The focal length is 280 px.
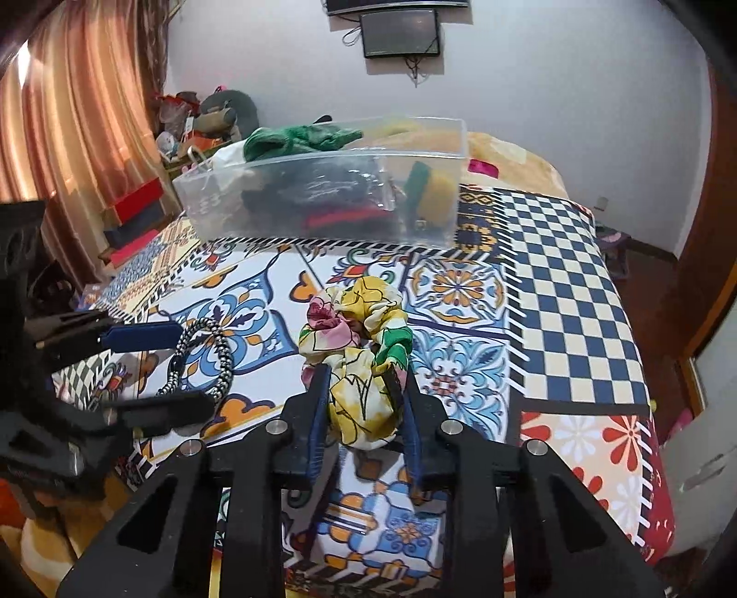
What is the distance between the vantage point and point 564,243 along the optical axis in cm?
18.9

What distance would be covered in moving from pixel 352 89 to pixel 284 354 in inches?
65.02

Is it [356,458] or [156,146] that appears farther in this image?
[156,146]

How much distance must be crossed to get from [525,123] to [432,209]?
153.7 centimetres

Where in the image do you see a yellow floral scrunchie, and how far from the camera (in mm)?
(357, 354), 111 mm

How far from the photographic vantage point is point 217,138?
142.7 centimetres

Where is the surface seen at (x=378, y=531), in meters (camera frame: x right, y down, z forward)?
(0.007, 0.084, 0.081)

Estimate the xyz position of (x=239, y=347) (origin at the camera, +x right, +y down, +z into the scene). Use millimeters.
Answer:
(-71, 25, 156)

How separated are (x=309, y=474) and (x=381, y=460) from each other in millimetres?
48

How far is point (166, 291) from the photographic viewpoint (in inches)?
8.41

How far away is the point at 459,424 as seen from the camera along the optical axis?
7.6 cm

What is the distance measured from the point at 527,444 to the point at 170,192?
201.3cm

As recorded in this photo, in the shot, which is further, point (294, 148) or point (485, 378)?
point (294, 148)

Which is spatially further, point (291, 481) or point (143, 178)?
point (143, 178)

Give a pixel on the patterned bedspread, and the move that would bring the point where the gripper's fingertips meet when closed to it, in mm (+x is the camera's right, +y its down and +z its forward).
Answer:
(552,299), offset (122, -40, 22)

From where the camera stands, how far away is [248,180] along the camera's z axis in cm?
19.6

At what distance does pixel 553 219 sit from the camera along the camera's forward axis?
0.706 feet

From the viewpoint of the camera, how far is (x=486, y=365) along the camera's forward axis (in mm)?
129

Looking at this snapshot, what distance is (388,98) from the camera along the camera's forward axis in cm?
124.7
